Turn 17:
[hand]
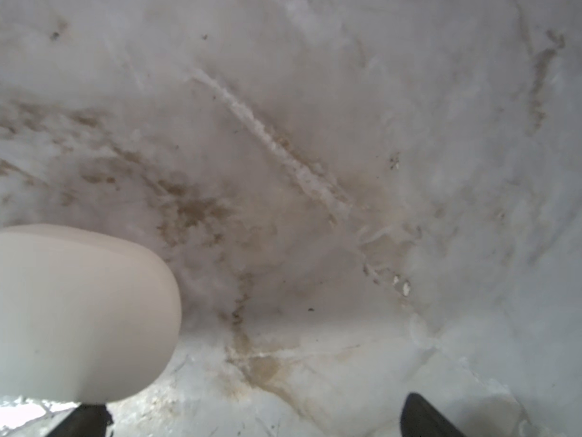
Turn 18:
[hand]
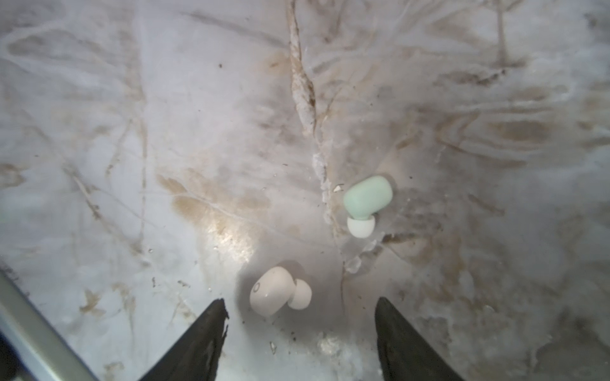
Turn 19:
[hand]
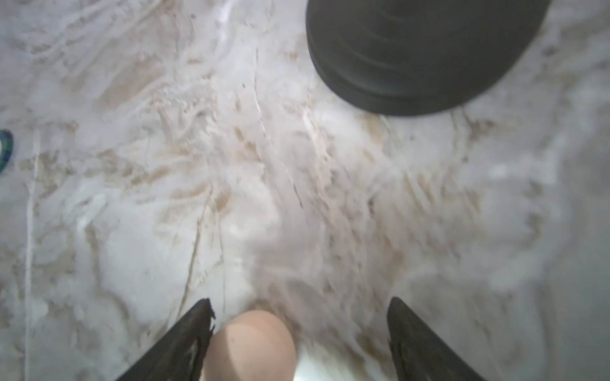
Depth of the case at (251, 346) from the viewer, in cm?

around 8.5 cm

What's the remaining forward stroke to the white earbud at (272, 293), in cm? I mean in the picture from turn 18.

around 0.7 cm

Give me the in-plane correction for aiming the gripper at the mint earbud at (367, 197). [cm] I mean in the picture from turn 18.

right 3.0 cm, then up 4.3 cm

